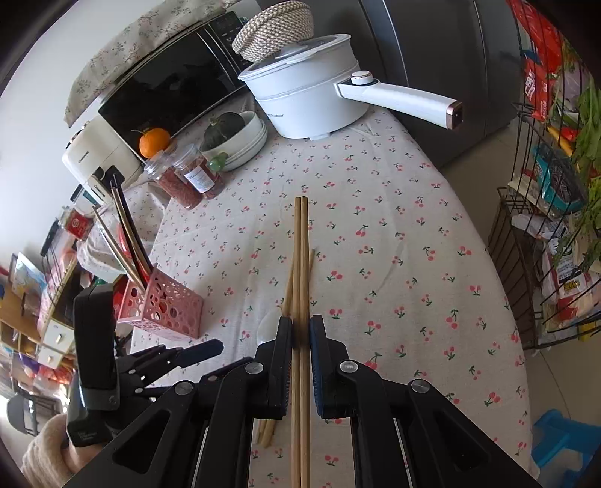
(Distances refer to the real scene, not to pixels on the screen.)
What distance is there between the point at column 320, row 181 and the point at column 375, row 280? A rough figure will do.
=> around 0.19 metres
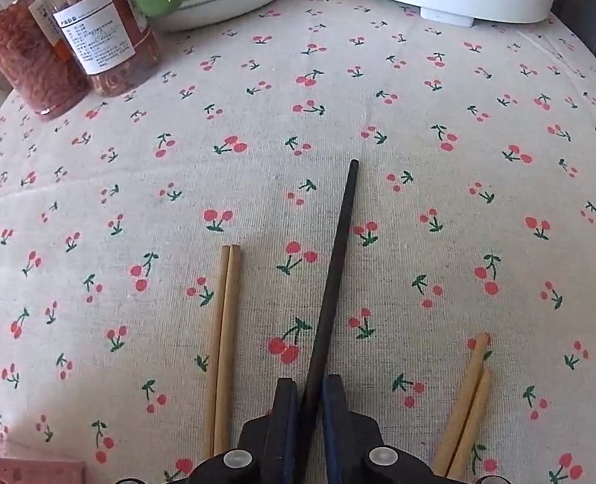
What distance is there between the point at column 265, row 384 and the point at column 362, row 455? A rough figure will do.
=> around 0.05 metres
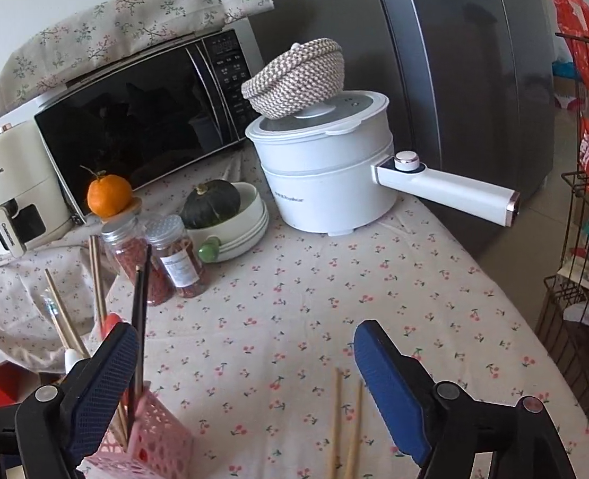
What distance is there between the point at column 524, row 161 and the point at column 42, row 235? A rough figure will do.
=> around 1.28 metres
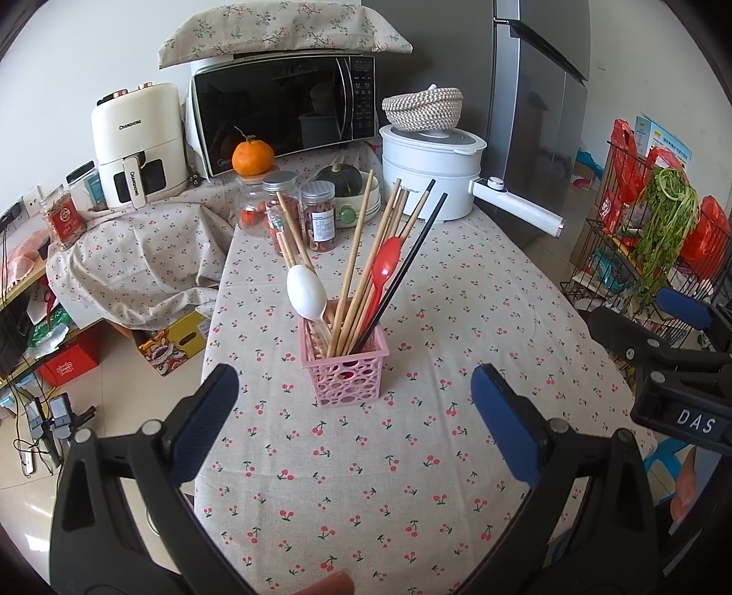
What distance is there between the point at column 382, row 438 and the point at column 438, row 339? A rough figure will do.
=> around 0.16 metres
